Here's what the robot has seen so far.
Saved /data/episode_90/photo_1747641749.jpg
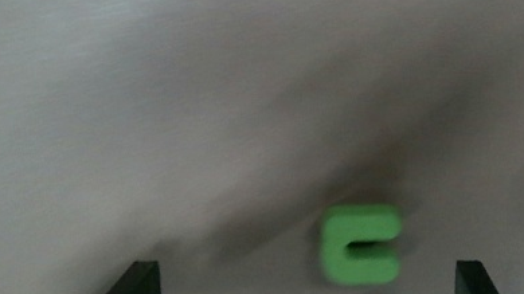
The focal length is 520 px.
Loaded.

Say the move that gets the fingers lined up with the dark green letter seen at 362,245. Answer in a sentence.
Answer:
To point right at the dark green letter seen at 362,245, I need to shift 1.7 centimetres to the right and 0.9 centimetres up.
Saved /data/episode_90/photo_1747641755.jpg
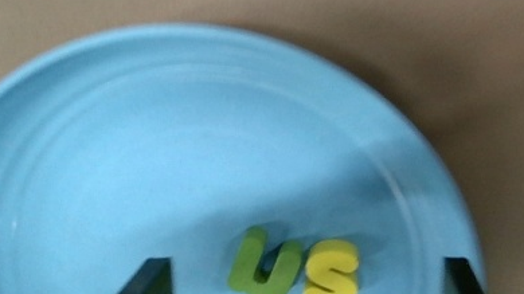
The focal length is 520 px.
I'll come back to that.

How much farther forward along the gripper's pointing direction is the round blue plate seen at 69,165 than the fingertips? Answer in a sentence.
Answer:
For the fingertips to be even with the round blue plate seen at 69,165, the arm must advance 2.7 centimetres.
